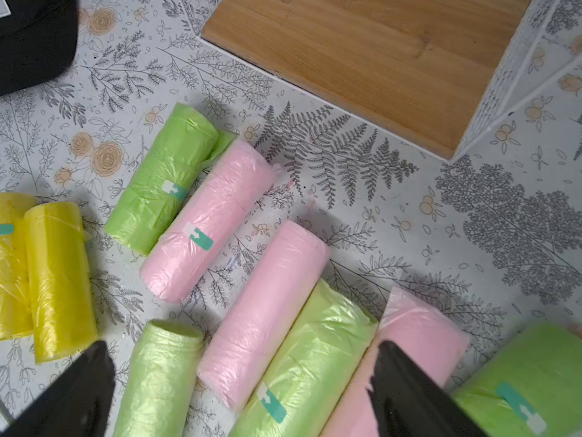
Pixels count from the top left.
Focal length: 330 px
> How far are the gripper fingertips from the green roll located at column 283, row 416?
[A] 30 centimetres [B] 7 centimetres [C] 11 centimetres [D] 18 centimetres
D
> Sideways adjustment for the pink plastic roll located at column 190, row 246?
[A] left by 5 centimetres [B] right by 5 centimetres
A
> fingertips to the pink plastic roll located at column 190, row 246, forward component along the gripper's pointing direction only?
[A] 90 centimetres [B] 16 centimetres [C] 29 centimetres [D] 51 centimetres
B
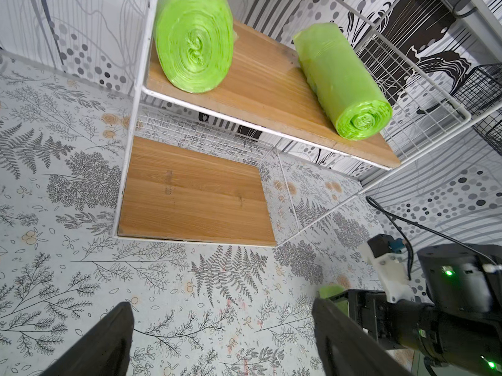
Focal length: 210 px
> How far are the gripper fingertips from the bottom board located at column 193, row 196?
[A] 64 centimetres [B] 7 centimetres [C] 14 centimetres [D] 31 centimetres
D
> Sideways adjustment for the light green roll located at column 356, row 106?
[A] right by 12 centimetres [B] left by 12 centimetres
A
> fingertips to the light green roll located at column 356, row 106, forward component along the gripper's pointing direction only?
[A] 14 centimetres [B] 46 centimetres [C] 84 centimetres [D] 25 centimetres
A
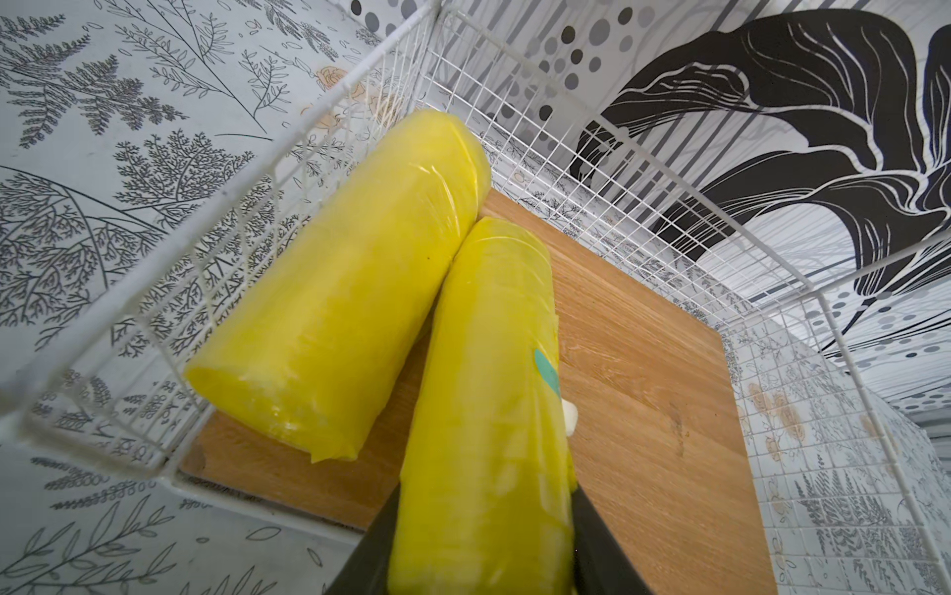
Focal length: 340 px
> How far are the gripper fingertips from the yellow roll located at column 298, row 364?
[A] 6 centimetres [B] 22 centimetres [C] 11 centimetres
A
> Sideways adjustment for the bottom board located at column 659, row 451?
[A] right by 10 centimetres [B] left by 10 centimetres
A
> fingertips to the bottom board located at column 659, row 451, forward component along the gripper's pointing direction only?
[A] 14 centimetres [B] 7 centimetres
B
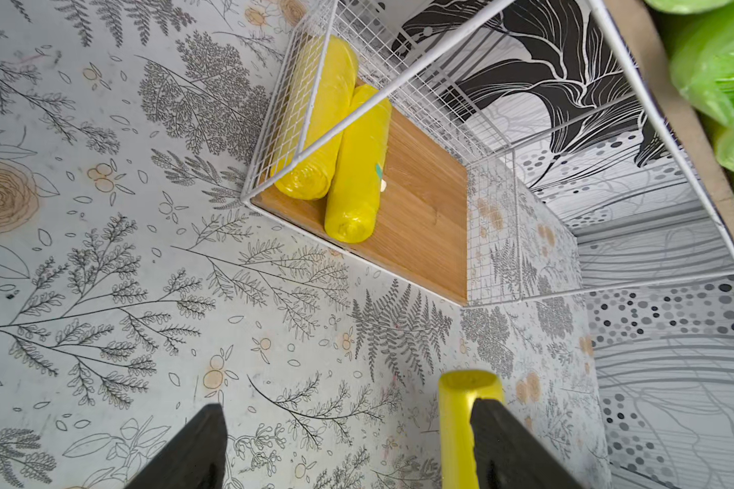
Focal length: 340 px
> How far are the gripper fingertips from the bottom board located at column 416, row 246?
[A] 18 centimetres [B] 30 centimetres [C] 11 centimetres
B
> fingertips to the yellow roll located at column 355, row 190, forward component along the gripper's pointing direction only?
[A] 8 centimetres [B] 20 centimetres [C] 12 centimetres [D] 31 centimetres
B
